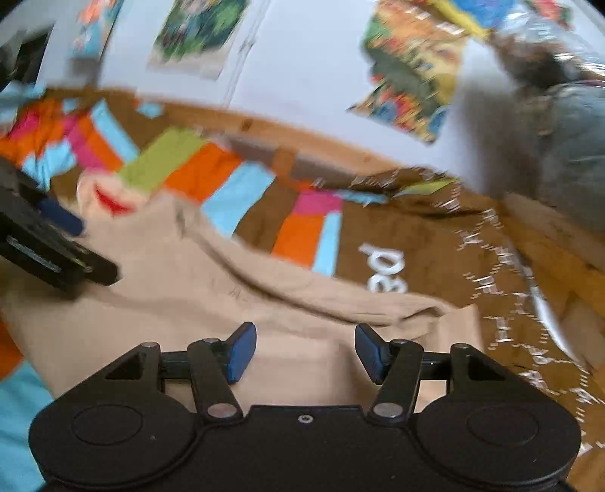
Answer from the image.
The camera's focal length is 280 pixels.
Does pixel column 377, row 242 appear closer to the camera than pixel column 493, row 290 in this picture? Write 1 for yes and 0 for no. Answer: 0
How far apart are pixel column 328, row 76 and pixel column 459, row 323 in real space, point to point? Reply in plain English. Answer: Just about 62.2 cm.
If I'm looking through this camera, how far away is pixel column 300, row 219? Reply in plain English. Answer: Its depth is about 47.6 cm.
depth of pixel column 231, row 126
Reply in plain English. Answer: 59.3 cm or so.
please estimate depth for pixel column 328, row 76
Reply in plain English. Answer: Pixel column 328, row 76 sits about 59.0 cm away.
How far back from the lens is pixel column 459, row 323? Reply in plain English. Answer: Its depth is about 29.1 cm.
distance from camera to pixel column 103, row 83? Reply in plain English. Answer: It's roughly 60.5 cm from the lens.
